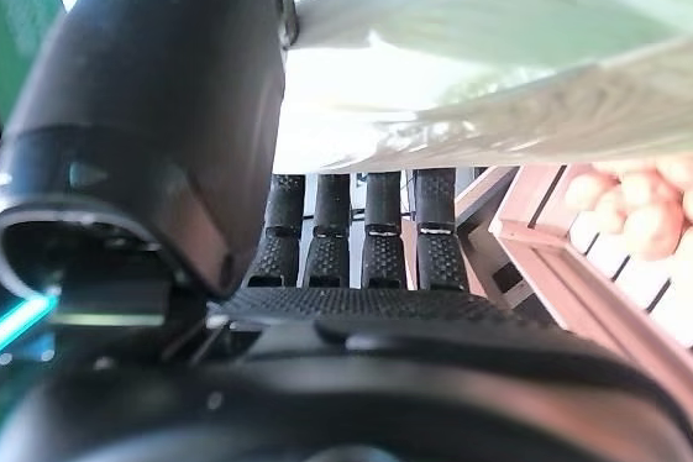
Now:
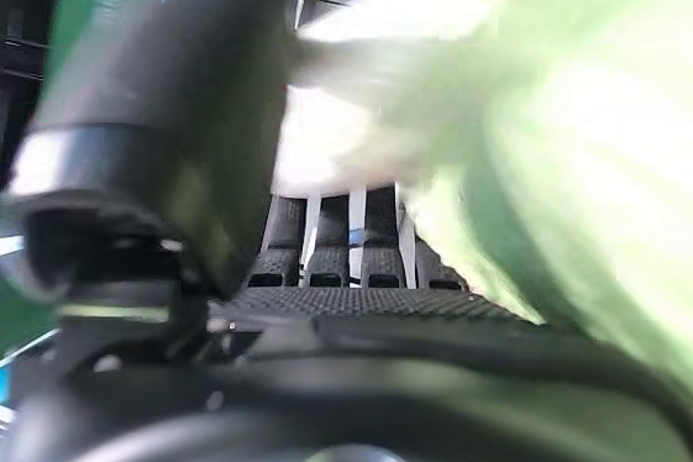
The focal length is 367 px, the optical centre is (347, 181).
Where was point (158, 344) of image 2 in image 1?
on the gripper
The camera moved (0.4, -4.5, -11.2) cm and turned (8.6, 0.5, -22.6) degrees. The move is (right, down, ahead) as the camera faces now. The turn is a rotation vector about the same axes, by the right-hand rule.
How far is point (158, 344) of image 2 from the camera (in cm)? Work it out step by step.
Match in image 1: it moves with the camera, so can't triangulate
Estimated depth ≈ 4.7 cm
